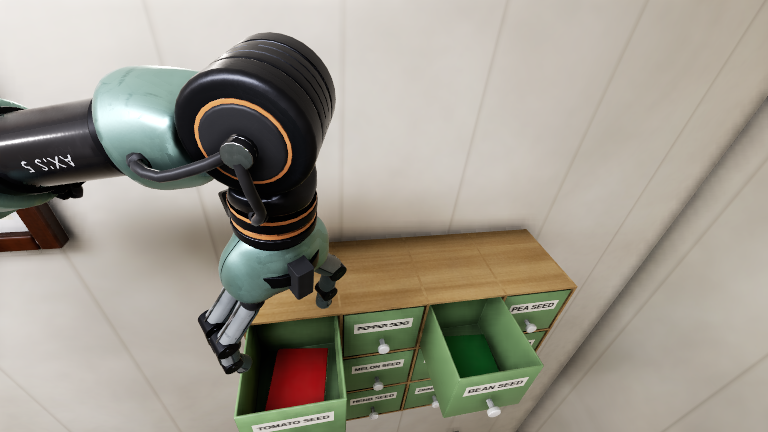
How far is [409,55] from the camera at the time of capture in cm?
40.9

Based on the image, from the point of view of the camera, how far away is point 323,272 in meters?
0.31

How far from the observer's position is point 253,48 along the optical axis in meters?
0.16

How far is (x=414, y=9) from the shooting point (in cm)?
38.1

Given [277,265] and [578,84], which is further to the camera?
[578,84]

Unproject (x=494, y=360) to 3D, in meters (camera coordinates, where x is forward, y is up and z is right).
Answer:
(0.504, -0.224, 0.172)

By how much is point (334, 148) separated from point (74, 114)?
30.4cm

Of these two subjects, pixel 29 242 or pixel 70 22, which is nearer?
pixel 70 22

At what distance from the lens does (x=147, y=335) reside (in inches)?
23.73

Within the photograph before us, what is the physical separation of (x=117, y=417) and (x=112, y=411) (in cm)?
2.9

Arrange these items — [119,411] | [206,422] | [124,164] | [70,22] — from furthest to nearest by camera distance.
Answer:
[206,422] → [119,411] → [70,22] → [124,164]

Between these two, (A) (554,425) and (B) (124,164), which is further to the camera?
(A) (554,425)

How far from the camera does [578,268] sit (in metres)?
0.76

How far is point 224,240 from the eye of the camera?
1.689 ft

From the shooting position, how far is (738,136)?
1.999 feet

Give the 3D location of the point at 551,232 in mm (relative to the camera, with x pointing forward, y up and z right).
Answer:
(664, -34, 342)

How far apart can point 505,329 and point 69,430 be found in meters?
0.97

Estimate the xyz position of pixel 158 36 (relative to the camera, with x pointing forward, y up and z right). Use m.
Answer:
(0.347, 0.192, -0.241)

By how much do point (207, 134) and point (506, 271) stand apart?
49.4 cm

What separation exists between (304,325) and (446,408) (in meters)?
0.23

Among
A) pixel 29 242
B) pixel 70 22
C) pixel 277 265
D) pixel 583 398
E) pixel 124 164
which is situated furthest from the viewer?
pixel 583 398

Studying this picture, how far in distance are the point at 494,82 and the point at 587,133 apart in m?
0.21

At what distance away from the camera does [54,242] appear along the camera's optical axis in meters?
0.43
